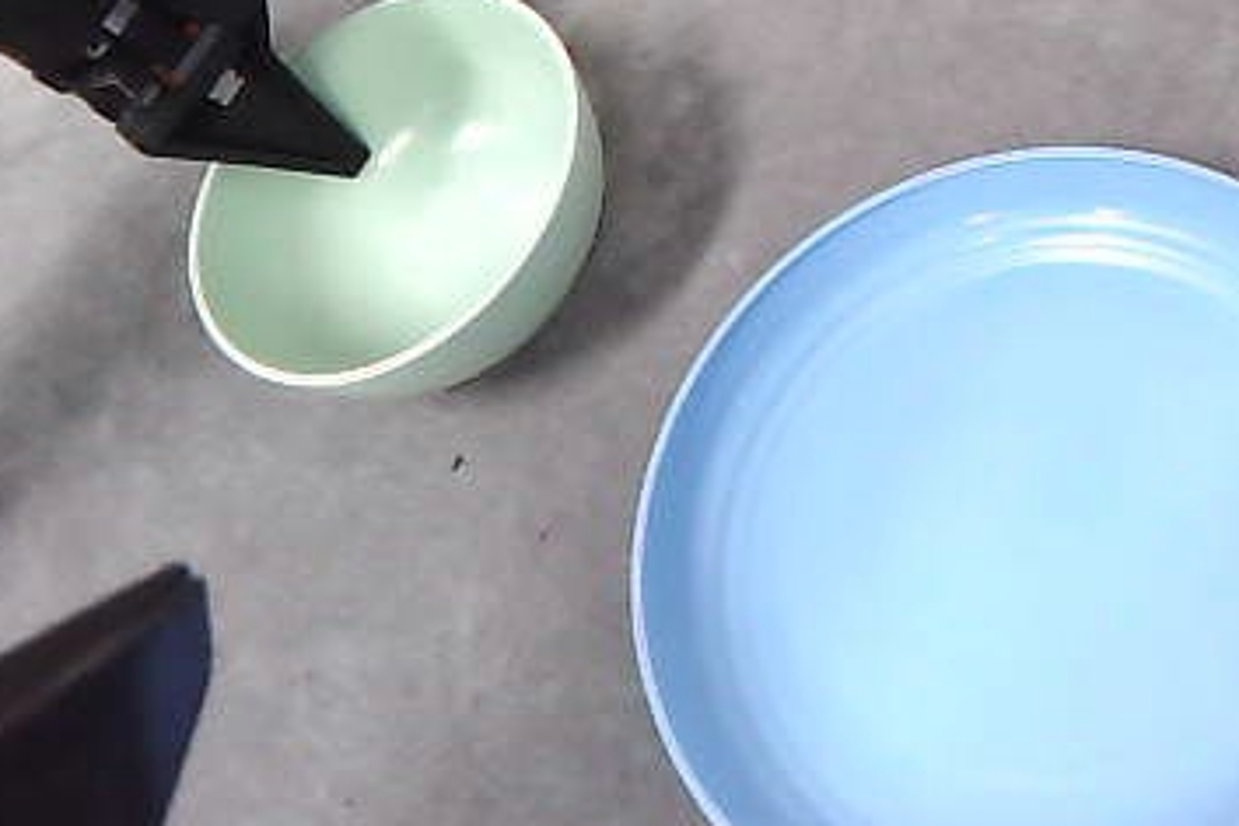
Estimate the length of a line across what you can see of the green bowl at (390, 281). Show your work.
True size ≈ 13.2 cm
Edge pixels: (277, 379), (543, 24)
Apparent size = sqrt((543 - 277)^2 + (379 - 24)^2) = 444 px
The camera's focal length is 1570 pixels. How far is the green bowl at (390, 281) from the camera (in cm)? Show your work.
Distance = focal length * true size / apparent size = 1570 * 13.2 / 444 = 46.7 cm
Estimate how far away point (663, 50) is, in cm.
52.3
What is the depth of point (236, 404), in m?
0.521
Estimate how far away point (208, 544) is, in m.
0.496
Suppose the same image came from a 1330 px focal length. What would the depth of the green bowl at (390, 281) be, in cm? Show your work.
Distance = focal length * true size / apparent size = 1330 * 13.2 / 444 = 39.5 cm
